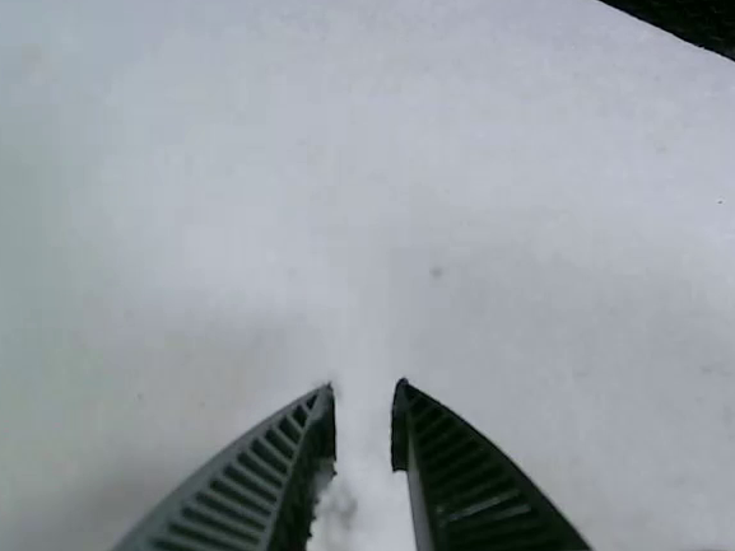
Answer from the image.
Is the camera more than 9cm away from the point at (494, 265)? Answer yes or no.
Yes.
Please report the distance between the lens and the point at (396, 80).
23.5cm.
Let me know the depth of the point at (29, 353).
16.4cm.
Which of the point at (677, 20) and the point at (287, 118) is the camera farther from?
The point at (677, 20).
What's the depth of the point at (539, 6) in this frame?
26.8cm.
